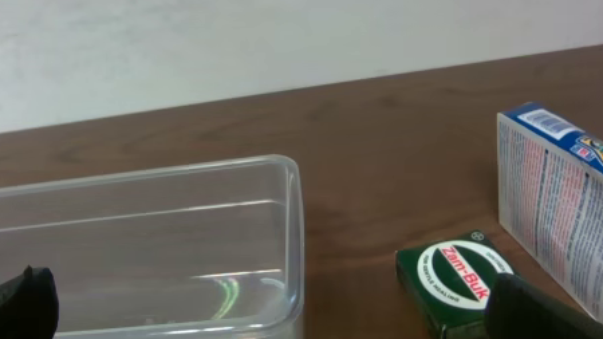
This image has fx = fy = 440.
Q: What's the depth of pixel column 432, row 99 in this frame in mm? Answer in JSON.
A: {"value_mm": 530}
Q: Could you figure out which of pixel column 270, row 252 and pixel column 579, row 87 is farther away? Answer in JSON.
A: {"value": "pixel column 579, row 87"}
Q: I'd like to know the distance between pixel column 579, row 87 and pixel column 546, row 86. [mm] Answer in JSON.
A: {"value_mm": 33}
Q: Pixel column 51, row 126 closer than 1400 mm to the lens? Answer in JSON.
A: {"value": true}
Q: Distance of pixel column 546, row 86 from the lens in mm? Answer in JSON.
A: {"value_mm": 515}
